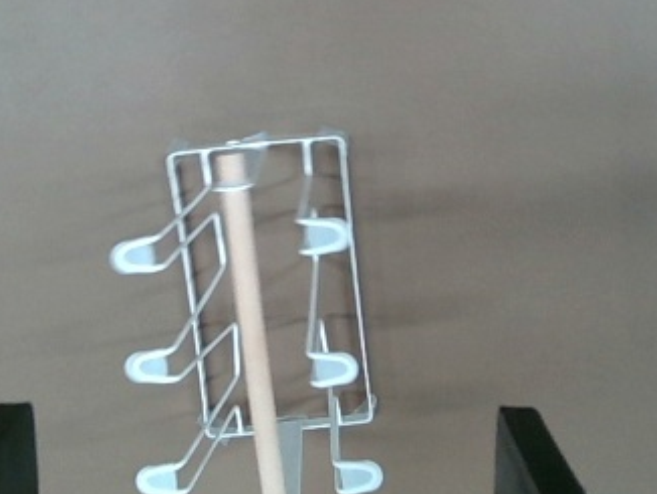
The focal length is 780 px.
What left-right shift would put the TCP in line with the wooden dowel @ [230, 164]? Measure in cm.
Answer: 4 to the left
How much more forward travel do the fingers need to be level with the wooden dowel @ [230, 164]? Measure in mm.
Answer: 262
